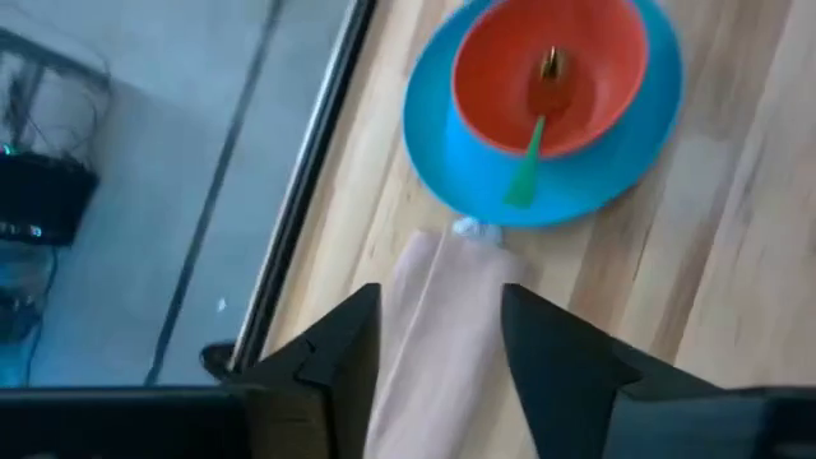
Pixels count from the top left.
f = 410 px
Question: Splitting the image down the middle, would the right piece hold less or more of the red bowl @ 593,27 than the left piece?
Answer: More.

Question: Which border of the frame, left or right, lies nearest the red bowl @ 593,27?
Answer: Right.

